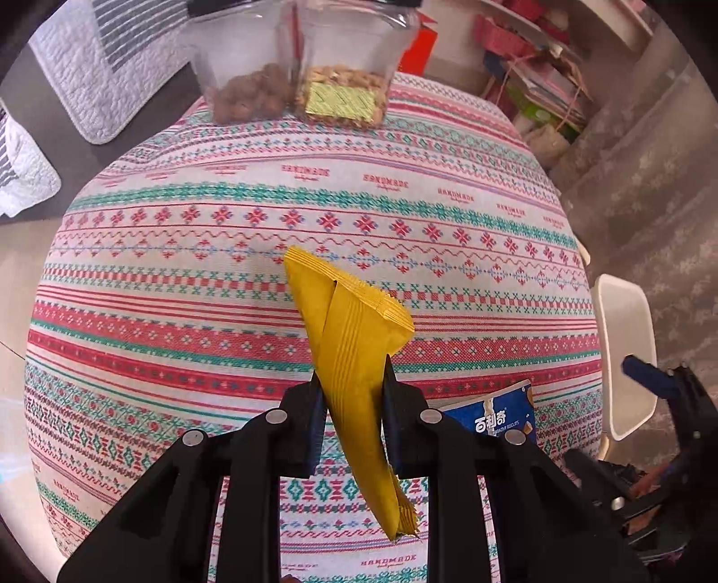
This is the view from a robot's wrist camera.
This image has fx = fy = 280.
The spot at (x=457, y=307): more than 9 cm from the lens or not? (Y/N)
Y
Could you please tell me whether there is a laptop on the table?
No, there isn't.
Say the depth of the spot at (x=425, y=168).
24.0 cm
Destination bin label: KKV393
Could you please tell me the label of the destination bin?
KKV393
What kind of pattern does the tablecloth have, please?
It has rows of red and green stripes with geometric and floral motifs on a pale background.
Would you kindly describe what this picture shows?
A black gripper holds a yellow packet over a table covered with a patterned cloth, with a blue package and two clear containers of food also on the table.
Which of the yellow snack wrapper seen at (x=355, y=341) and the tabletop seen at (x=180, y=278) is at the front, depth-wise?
the yellow snack wrapper
